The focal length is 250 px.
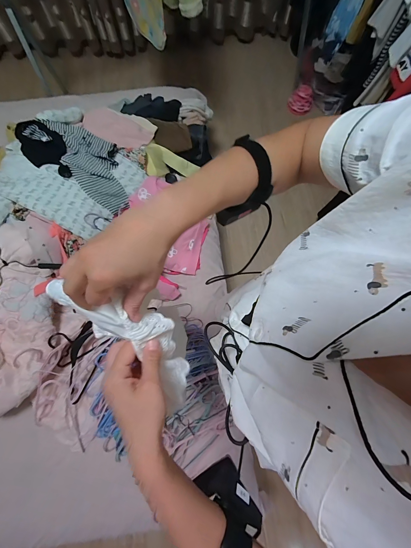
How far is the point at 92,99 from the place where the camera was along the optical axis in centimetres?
117.7

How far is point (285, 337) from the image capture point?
0.240m

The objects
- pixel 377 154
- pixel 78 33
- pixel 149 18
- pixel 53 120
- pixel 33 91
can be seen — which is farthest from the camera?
pixel 33 91

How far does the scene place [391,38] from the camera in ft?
3.268

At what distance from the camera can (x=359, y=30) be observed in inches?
45.33

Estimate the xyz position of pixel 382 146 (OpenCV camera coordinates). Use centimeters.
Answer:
(15.5, -11.1, 21.8)

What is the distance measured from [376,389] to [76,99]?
1.540 m

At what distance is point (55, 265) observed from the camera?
0.818 metres

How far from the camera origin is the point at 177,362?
0.348 m

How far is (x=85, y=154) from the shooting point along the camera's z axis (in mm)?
830

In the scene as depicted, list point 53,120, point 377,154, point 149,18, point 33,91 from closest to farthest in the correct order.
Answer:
point 377,154
point 53,120
point 149,18
point 33,91

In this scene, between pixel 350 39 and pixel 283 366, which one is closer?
pixel 283 366

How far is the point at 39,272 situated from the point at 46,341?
0.721 feet

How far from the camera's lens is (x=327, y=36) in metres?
1.233

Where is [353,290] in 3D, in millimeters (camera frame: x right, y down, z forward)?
(134, 15, 227)

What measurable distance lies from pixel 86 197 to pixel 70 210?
0.220 ft

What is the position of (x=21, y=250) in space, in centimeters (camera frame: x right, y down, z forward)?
(-54.5, -7.1, 74.1)

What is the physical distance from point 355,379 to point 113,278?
21.8 centimetres

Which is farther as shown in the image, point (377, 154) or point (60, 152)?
point (60, 152)

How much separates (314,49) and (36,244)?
1962 millimetres

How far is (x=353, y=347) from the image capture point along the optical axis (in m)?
0.175

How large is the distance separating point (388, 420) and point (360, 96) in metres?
1.492

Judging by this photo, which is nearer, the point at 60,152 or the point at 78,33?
the point at 60,152
